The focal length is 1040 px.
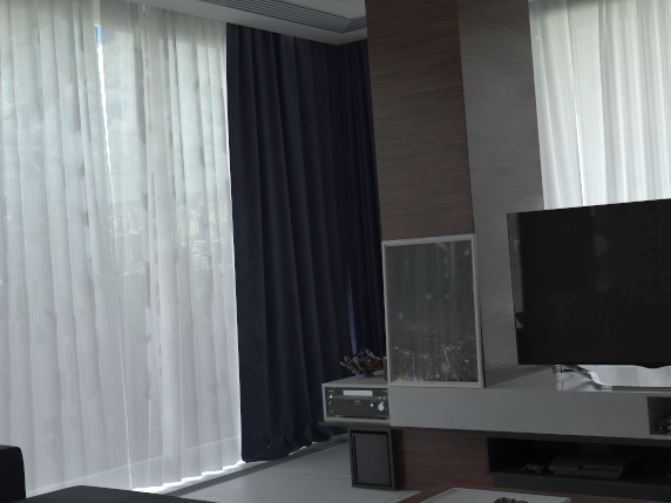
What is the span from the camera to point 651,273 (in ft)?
14.7

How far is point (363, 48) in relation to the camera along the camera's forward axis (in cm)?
676

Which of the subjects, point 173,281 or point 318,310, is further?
point 318,310

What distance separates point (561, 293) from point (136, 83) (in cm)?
239

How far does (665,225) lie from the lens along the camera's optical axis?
4.45 m

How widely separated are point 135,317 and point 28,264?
707 mm

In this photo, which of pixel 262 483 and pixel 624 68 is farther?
pixel 624 68

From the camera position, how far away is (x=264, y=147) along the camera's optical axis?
6.22m

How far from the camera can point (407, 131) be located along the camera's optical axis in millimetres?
4975

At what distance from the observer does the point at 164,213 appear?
5.53 m

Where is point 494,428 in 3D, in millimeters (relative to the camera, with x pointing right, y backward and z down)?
(708, -4710, 792)

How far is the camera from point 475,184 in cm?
484

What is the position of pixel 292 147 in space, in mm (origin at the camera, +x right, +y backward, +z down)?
(-268, -6427, -650)

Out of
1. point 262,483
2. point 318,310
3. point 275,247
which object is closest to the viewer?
point 262,483

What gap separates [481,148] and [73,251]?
203 cm

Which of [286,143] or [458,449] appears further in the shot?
[286,143]

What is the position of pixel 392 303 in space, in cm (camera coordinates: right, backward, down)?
(27, -503, 25)

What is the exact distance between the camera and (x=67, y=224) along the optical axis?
4.96 m

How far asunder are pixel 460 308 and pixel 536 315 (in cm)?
34

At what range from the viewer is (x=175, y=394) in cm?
549

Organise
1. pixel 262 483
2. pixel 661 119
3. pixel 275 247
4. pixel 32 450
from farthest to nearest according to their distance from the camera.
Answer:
pixel 275 247
pixel 661 119
pixel 262 483
pixel 32 450

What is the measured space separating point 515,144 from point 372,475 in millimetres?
1779

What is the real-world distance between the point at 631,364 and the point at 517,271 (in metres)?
0.65
